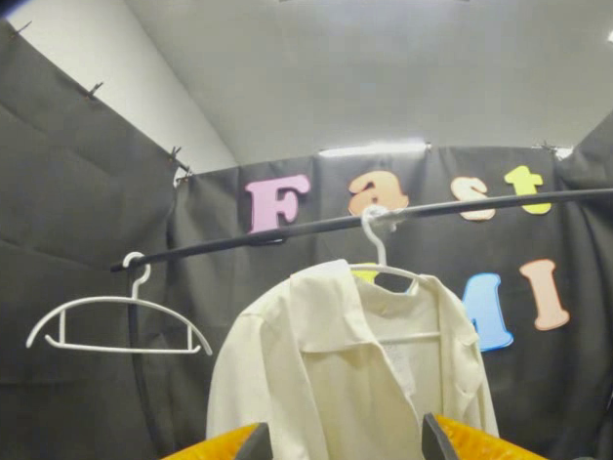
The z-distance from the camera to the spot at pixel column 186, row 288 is 1.229 metres.
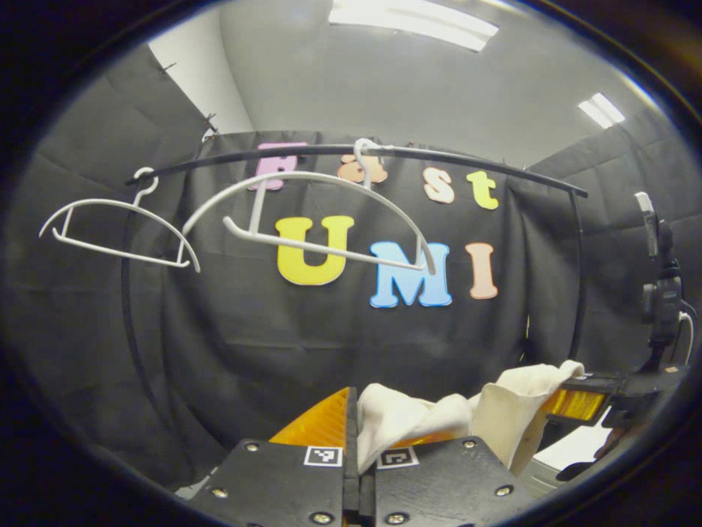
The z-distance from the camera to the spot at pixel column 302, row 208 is 1.085 metres.
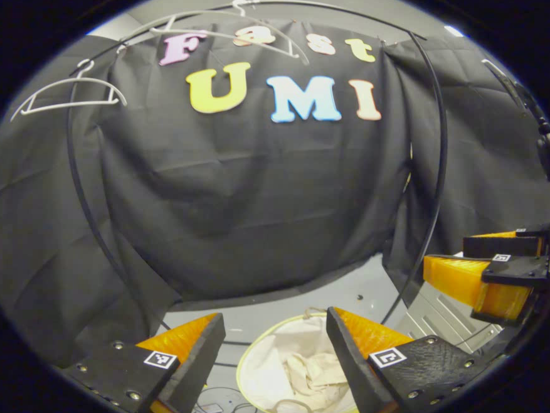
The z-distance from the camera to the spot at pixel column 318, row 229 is 1.237 metres.
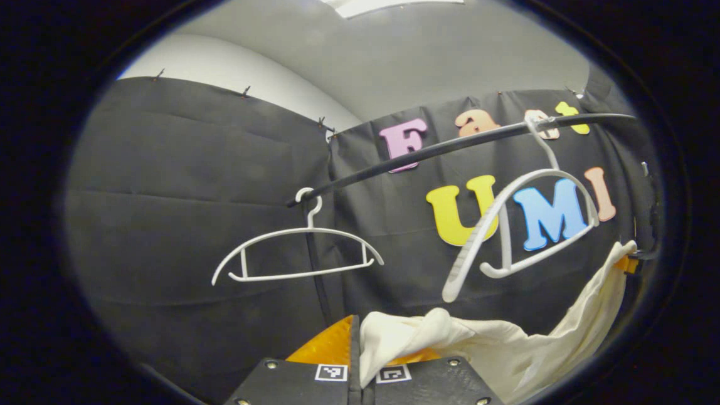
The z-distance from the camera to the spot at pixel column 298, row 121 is 1.290 metres.
